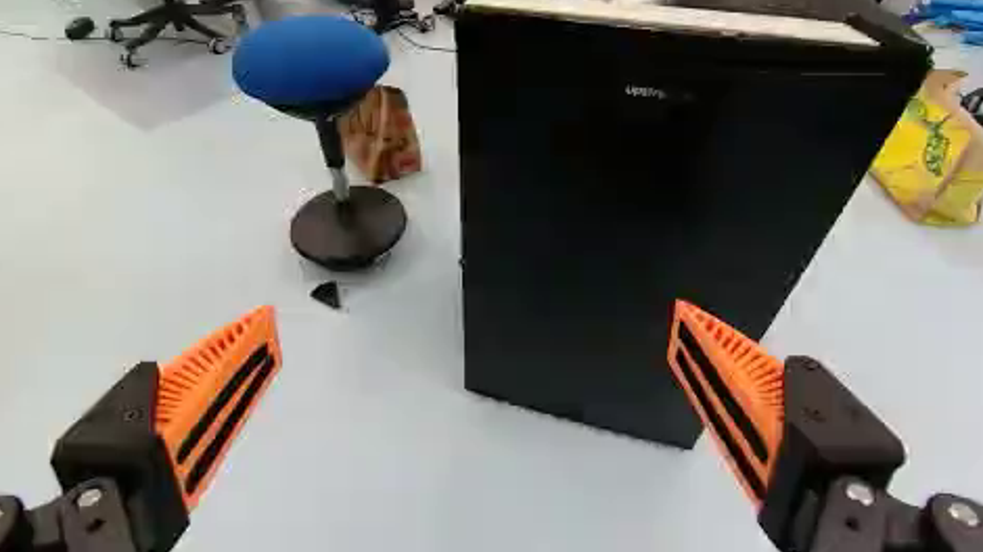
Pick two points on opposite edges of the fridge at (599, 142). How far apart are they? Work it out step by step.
Real span ≈ 50.6 cm
Edge pixels: (457, 57), (806, 267)
Span in pixels = √((806 - 457)² + (267 - 57)²) = 407 px
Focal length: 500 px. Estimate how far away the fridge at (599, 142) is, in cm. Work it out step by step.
Distance from the camera = focal length · real span / span in pixels = 500 · 50.6 / 407 = 62.2 cm
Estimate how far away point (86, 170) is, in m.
1.697
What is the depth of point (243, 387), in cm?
15.7
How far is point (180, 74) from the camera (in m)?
2.283
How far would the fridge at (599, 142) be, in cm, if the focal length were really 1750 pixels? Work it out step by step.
Distance from the camera = focal length · real span / span in pixels = 1750 · 50.6 / 407 = 217.6 cm
